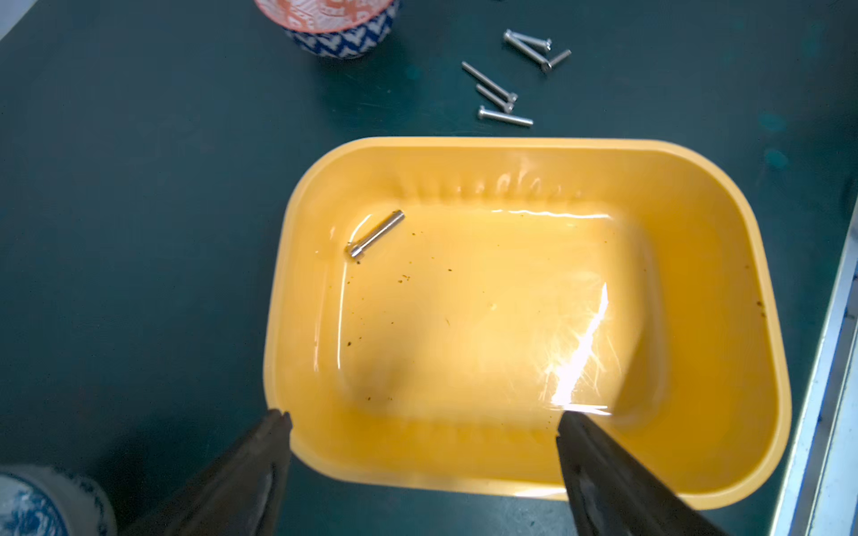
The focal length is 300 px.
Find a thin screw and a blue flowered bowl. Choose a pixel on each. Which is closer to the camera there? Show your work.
Thin screw: at (475, 73), depth ≈ 25.0 cm
Blue flowered bowl: at (329, 38), depth ≈ 20.7 cm
Depths: 20.7 < 25.0
Closer to the camera: blue flowered bowl
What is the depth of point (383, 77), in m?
0.255
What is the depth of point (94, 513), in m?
0.167
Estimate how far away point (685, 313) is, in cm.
18.7
